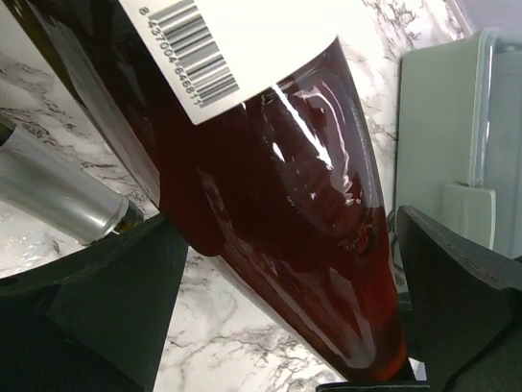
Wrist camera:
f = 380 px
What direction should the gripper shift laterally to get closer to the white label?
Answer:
left
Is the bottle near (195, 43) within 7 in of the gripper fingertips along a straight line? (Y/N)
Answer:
Y
